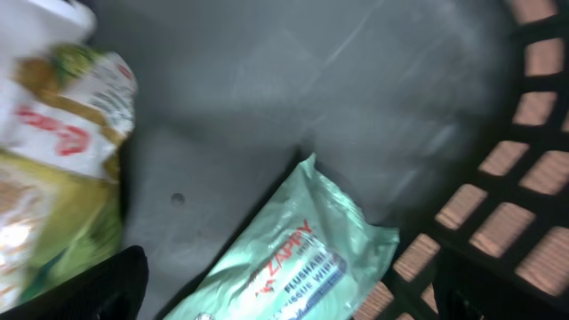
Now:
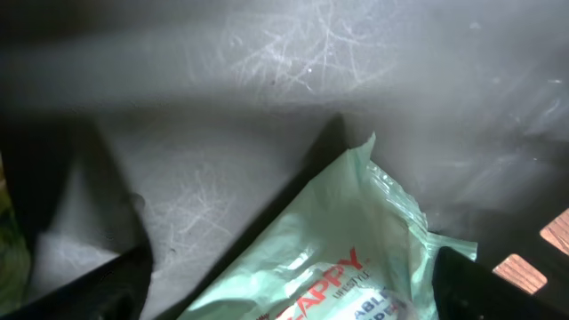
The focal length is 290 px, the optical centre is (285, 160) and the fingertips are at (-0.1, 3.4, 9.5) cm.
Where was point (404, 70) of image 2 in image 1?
[333, 118]
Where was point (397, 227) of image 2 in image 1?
[337, 211]
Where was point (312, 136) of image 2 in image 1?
[283, 161]
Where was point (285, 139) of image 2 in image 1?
[267, 161]
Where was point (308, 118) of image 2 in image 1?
[280, 149]
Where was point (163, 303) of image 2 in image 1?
[192, 273]
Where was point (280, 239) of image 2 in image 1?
[264, 219]
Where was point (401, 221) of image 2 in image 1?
[339, 208]
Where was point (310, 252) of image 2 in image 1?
[281, 224]
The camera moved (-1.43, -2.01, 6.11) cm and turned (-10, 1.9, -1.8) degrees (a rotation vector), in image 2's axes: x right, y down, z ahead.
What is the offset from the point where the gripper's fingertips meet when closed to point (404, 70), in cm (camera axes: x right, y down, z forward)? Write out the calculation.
In image 1: (333, 118)
Lens distortion: small
With the camera's turn undone = (333, 118) rotated by (10, -1.9, 1.8) degrees = (327, 66)
Shift in x = 327 - 404 = -77 px
Pixels from centre = 327 - 285 = 42 px
Depth = (focal length * move right - pixels from centre * move ahead) / shift = (290 * (-1.43) - 42 * 6.11) / (-77) = (-414.7 - 256.62) / (-77) = -671.32 / (-77) = 8.7 cm
Right of the camera = (x - centre x) * depth / focal length = (404 - 285) * 8.7 / 290 = 3.6 cm
Down from the camera = (y - centre y) * depth / focal length = (70 - 160) * 8.7 / 290 = -2.7 cm
Offset = (right, down, depth) - fingertips = (3.6, -2.7, 8.7) - (-0.1, 3.4, 9.5) = (3.7, -6.1, -0.8) cm
Would closing now pinch that exact spot? no
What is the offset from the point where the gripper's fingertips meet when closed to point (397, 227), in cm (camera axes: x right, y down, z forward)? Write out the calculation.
In image 1: (337, 211)
Lens distortion: small
With the camera's turn undone = (337, 211) rotated by (10, -1.9, 1.8) degrees = (326, 161)
Shift in x = 326 - 397 = -71 px
Pixels from centre = 326 - 285 = 41 px
Depth = (focal length * move right - pixels from centre * move ahead) / shift = (290 * (-1.43) - 41 * 6.11) / (-71) = (-414.7 - 250.51) / (-71) = -665.21 / (-71) = 9.4 cm
Right of the camera = (x - centre x) * depth / focal length = (397 - 285) * 9.4 / 290 = 3.6 cm
Down from the camera = (y - centre y) * depth / focal length = (227 - 160) * 9.4 / 290 = 2.2 cm
Offset = (right, down, depth) - fingertips = (3.6, 2.2, 9.4) - (-0.1, 3.4, 9.5) = (3.7, -1.2, -0.1) cm
Would closing now pinch that exact spot? maybe
